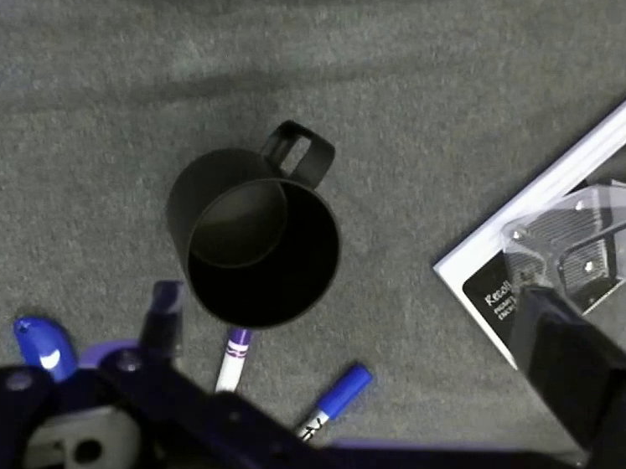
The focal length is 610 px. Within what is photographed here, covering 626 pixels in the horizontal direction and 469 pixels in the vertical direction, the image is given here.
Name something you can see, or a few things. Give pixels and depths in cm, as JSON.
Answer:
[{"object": "black cup", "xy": [242, 229], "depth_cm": 38.5}]

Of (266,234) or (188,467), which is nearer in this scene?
(188,467)

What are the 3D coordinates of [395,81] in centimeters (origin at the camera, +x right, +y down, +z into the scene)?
(5.4, -10.2, 42.0)

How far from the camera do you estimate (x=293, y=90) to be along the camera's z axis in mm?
400

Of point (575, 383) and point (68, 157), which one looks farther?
point (68, 157)

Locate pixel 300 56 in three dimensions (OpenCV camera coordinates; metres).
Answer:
(-0.009, -0.112, 0.389)

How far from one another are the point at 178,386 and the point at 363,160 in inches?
13.37

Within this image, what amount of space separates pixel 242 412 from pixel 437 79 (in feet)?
1.225

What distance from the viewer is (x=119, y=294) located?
40.2 centimetres

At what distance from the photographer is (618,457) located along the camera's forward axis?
0.090m

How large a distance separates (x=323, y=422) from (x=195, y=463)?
39.9 cm

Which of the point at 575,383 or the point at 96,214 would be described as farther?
the point at 96,214

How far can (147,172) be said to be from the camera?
38.4cm

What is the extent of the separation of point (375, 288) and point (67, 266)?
0.726 ft

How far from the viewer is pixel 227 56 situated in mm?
375

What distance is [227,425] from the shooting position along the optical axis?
0.089m

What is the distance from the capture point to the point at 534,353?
0.157m

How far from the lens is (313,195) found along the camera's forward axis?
31.6cm
